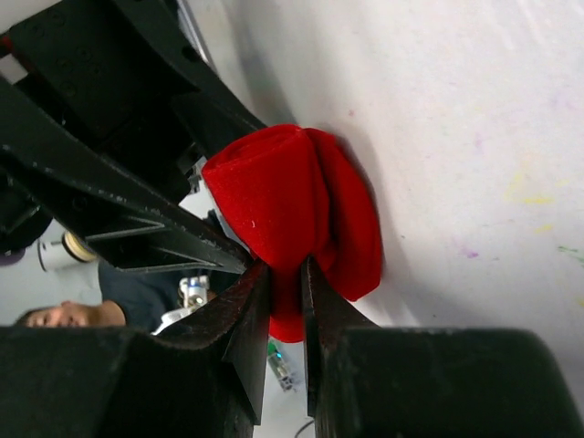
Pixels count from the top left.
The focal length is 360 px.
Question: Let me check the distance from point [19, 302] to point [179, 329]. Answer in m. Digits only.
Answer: 2.735

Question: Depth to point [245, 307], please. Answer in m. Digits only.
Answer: 0.092

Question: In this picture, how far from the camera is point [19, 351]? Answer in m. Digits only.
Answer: 0.033

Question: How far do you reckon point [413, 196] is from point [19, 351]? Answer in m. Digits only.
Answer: 0.095

